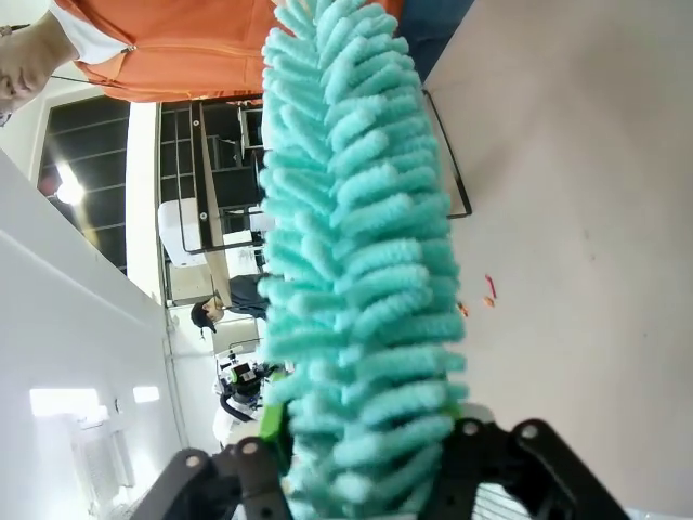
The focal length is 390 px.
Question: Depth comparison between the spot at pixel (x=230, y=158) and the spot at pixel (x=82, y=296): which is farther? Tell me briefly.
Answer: The spot at pixel (x=230, y=158) sits farther back.

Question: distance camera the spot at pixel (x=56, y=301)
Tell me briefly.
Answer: The camera is 2.54 metres from the spot at pixel (x=56, y=301).

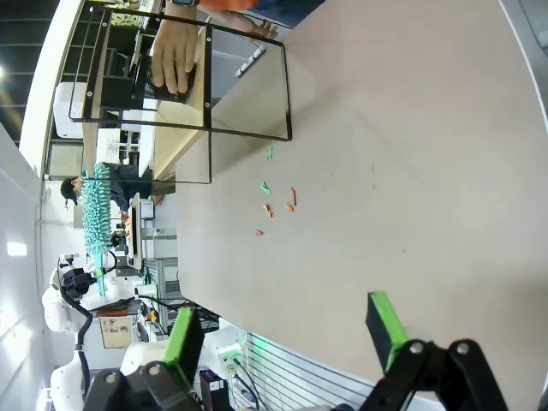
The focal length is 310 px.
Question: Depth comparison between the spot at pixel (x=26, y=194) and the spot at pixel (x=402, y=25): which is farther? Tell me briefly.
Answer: The spot at pixel (x=26, y=194) sits farther back.

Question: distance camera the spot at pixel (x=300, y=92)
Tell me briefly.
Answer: The camera is 0.50 metres from the spot at pixel (x=300, y=92).

